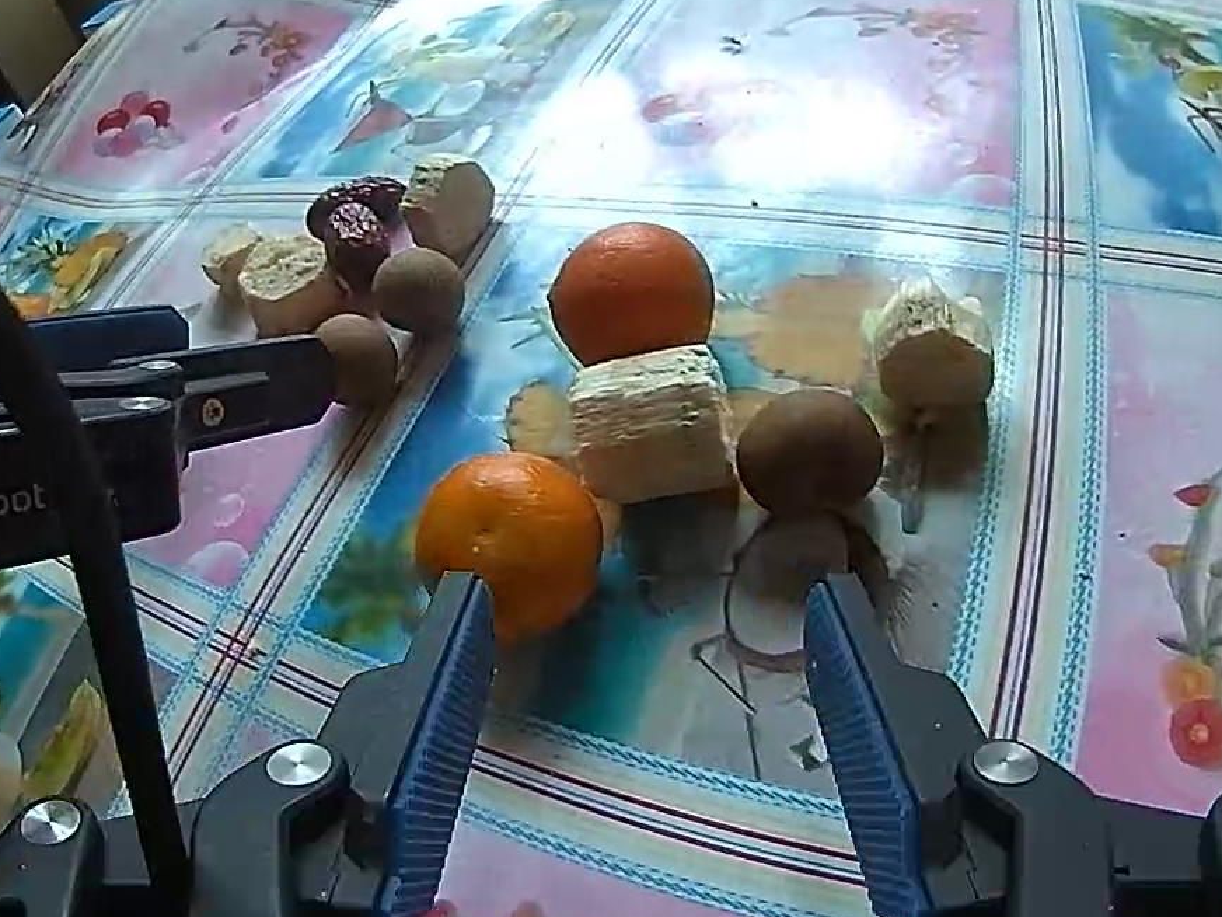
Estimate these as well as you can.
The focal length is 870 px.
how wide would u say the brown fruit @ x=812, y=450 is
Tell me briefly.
About 0.026 meters.
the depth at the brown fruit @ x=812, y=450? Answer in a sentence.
The brown fruit @ x=812, y=450 sits about 0.149 meters away.
